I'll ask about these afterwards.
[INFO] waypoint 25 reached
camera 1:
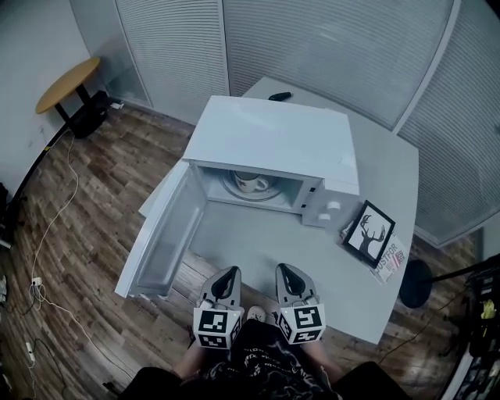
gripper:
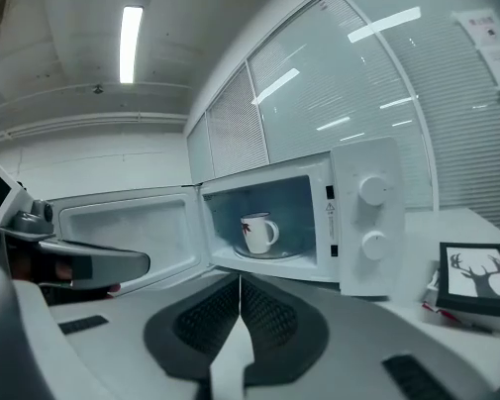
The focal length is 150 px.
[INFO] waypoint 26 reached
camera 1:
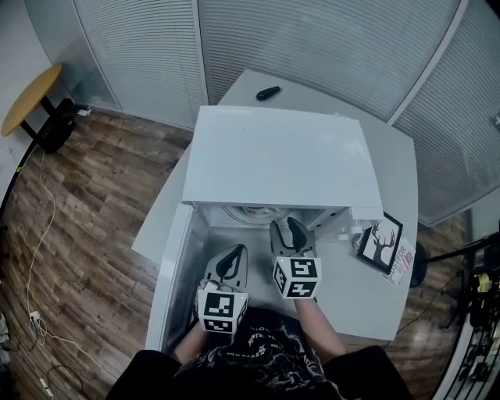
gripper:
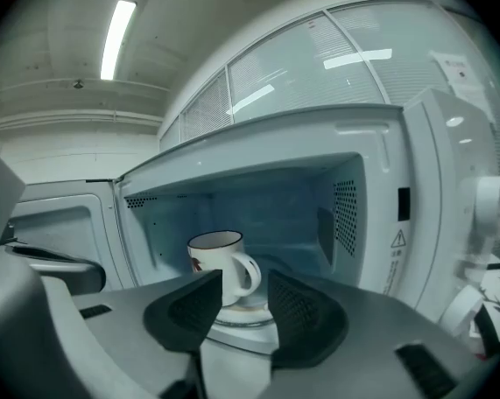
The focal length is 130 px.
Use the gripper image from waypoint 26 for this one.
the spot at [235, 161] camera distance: 0.10m
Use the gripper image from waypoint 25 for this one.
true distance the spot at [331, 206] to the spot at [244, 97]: 1.58m
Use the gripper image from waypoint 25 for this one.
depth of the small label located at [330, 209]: 0.24m
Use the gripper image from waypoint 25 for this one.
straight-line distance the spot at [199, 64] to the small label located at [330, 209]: 3.18m
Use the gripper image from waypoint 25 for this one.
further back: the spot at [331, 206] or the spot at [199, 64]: the spot at [199, 64]
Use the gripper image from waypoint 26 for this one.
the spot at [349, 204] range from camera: 0.10m
